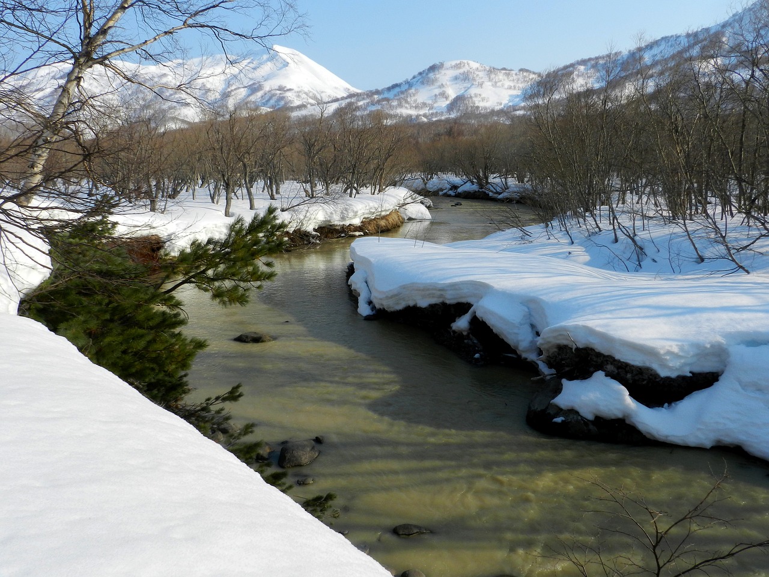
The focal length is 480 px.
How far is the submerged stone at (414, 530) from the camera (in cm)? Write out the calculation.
Endpoints: (392, 532), (431, 529)
True size ≈ 34.1 cm
Size in the image = sqrt((431 - 392)^2 + (532 - 529)^2) = 39 px
Depth = focal length * true size / size in the image = 480 * 34.1 / 39 = 419.7 cm
